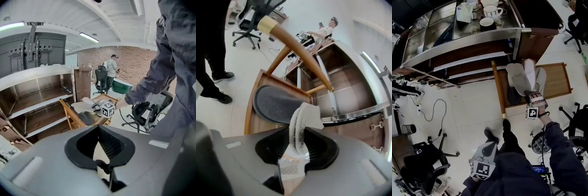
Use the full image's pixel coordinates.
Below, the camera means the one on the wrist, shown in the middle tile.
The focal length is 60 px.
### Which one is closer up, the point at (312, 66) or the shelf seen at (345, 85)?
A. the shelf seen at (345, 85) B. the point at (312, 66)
B

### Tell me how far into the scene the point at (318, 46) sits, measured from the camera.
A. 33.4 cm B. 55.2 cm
B

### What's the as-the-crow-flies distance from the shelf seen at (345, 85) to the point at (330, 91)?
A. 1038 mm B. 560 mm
B

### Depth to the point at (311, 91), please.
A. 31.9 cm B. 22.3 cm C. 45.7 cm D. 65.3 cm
A

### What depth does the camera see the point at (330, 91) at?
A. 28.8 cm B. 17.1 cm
A

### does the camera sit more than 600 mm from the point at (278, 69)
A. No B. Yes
B

